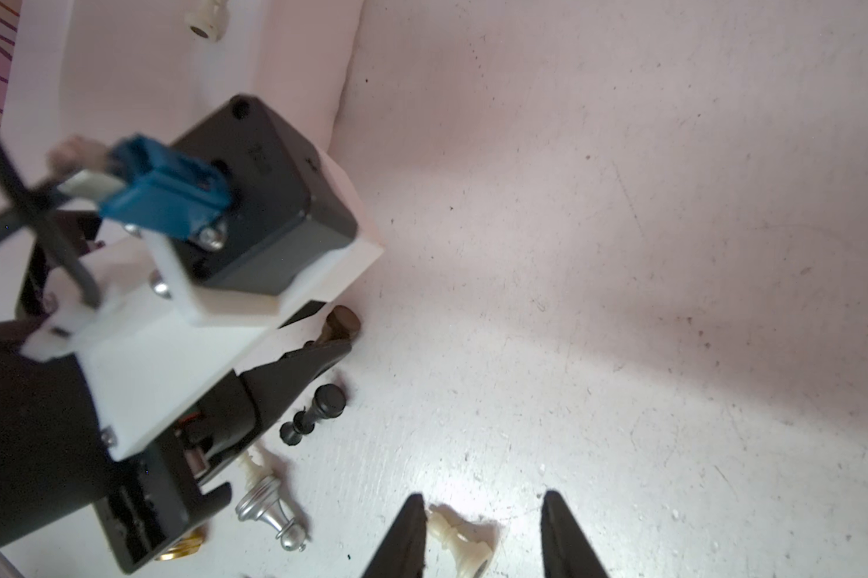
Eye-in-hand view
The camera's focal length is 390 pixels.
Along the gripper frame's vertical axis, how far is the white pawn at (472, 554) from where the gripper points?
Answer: Down: 10.6 cm.
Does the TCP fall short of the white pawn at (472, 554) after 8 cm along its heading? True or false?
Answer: False.
